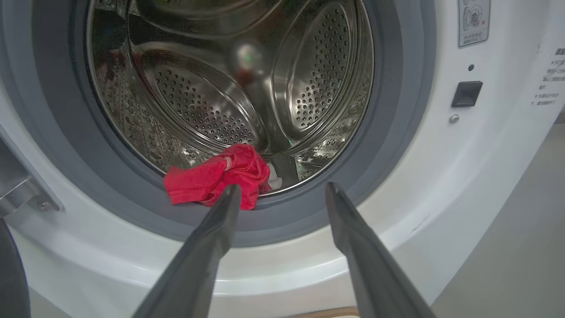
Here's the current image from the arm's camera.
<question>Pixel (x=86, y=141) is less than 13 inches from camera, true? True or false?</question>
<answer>True.</answer>
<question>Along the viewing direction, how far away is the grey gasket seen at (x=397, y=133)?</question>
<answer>Somewhere near 7.3 inches.</answer>
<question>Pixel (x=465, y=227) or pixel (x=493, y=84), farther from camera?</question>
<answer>Looks like pixel (x=465, y=227).</answer>
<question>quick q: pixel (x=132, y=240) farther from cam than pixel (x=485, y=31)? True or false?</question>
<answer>True.</answer>
